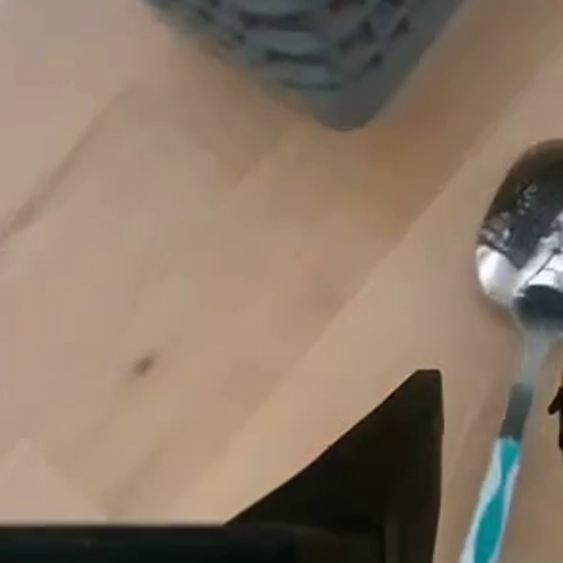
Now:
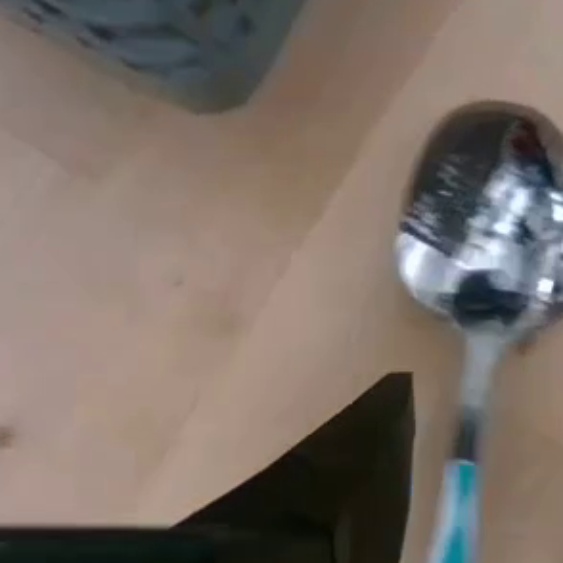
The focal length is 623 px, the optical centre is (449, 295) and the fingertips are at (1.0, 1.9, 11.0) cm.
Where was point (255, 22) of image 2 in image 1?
[385, 58]
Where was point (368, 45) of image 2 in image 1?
[474, 85]
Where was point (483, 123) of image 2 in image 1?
out of view
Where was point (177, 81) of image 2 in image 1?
[317, 101]
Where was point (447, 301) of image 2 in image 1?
[513, 304]
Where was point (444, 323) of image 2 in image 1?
[509, 322]
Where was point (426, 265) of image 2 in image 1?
[499, 272]
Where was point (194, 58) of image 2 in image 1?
[333, 84]
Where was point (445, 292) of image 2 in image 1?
[512, 296]
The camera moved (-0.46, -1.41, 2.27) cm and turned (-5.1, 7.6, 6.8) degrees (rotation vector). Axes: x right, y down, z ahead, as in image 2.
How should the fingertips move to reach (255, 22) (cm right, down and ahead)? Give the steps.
Match in image 1: (385, 58)
Lens distortion: small, but the parallax is too slight for a reliable depth
Depth by eye ≈ 12.5 cm
Right of the camera = (x - centre x) × depth / focal length = (255 - 449) × 12.5 / 623 = -3.9 cm
Down from the camera = (y - centre y) × depth / focal length = (22 - 295) × 12.5 / 623 = -5.5 cm
Offset = (right, down, depth) - fingertips = (-3.9, -5.5, 12.5) - (1.0, 1.9, 11.0) = (-4.9, -7.4, 1.5) cm
Between the fingers? no
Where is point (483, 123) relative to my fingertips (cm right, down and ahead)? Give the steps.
Match in image 1: out of view, so can't triangulate
Depth by eye ≈ 13.5 cm
Right of the camera = (x - centre x) × depth / focal length = (483 - 449) × 13.5 / 623 = 0.7 cm
Down from the camera = (y - centre y) × depth / focal length = (123 - 295) × 13.5 / 623 = -3.7 cm
Offset = (right, down, depth) - fingertips = (0.7, -3.7, 13.5) - (1.0, 1.9, 11.0) = (-0.3, -5.6, 2.5) cm
Between the fingers? no
